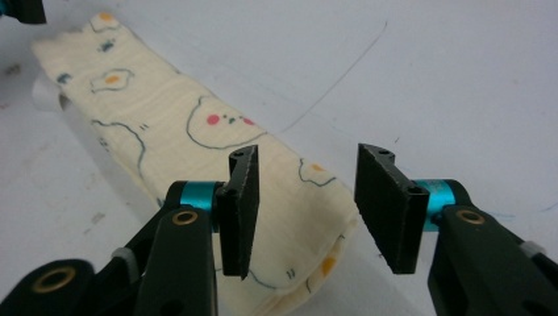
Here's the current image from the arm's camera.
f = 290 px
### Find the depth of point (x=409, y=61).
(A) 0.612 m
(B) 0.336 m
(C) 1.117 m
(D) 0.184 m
D

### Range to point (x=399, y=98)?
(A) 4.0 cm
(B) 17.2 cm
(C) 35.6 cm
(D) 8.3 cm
B

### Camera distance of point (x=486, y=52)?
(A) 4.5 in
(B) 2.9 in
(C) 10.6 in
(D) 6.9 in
D

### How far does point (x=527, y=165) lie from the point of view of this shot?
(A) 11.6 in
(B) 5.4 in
B

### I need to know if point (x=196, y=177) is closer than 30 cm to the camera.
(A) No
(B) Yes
B

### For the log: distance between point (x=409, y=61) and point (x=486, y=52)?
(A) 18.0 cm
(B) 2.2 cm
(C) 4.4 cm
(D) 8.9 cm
C

